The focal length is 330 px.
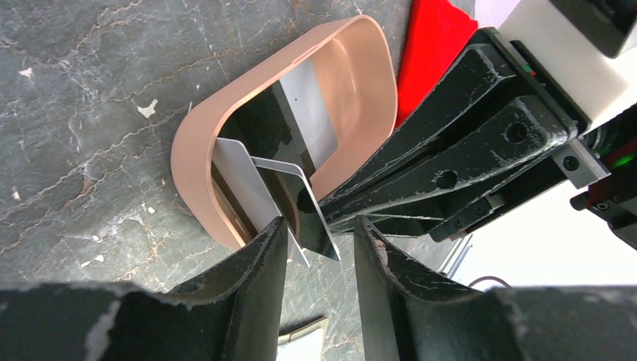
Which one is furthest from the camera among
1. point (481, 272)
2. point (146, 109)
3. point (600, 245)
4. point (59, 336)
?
point (481, 272)

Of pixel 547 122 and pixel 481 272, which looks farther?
pixel 481 272

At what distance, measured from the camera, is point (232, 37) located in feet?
0.641

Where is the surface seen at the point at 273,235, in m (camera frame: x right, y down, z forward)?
(-0.018, 0.019, 0.115)

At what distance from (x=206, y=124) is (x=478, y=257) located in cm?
79.3

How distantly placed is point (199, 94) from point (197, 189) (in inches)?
2.41

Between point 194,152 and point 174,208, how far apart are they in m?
0.048

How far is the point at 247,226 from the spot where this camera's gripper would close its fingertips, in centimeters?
6.0

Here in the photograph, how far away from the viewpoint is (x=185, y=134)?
15.9cm

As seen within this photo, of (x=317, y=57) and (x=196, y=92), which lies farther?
(x=317, y=57)

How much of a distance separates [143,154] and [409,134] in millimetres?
132

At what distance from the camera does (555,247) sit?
2.182ft

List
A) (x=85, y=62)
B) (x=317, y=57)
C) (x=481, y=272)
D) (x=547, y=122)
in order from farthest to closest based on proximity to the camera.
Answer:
1. (x=481, y=272)
2. (x=317, y=57)
3. (x=85, y=62)
4. (x=547, y=122)

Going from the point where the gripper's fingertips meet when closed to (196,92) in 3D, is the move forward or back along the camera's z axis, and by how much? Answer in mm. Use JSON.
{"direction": "forward", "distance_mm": 33}

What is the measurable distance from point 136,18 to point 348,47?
16.0 centimetres

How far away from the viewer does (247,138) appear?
0.679 ft

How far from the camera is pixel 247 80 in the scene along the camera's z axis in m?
0.179

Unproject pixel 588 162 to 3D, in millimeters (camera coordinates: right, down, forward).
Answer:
(101, -7, 123)

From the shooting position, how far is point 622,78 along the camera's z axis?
0.113 m

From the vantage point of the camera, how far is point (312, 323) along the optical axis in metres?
0.289

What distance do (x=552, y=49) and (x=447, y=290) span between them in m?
0.118

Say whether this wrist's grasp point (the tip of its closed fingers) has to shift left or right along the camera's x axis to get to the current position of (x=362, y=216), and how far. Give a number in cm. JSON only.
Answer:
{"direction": "right", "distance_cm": 1.8}

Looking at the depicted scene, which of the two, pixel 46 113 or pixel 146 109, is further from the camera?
pixel 146 109

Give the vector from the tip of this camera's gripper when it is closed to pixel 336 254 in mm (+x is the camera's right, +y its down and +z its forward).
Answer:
(8, 15, 3)

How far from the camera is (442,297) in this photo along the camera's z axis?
0.201 ft

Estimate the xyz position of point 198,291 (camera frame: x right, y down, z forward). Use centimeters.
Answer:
(-2.6, 2.3, 6.7)

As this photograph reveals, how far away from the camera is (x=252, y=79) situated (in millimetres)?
176
